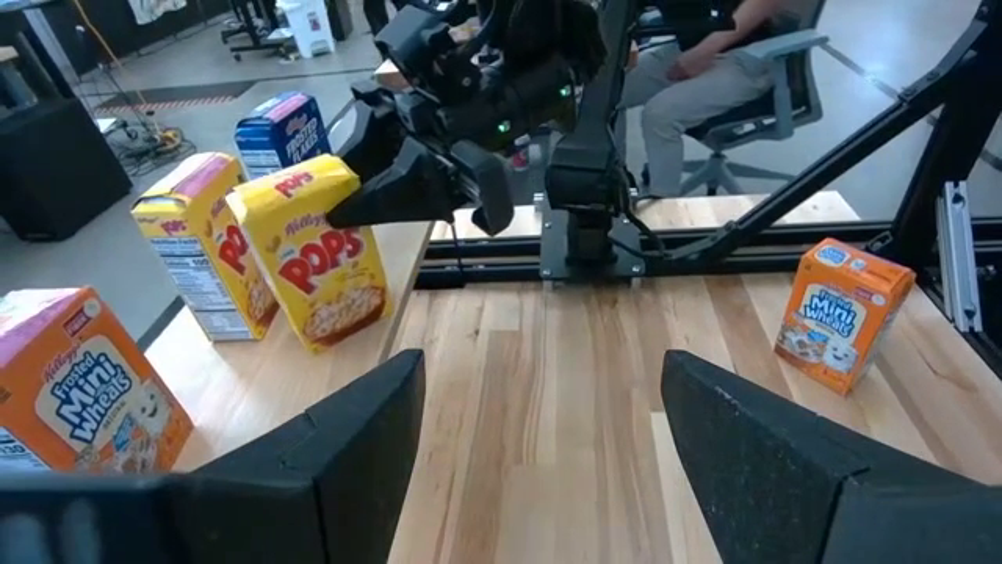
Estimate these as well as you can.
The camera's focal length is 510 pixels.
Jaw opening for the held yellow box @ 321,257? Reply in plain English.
That'd be about 7.0 cm.
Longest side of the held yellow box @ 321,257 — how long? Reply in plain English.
It's about 12.7 cm long.
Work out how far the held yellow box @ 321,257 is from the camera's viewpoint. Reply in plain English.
It's 34.5 cm away.
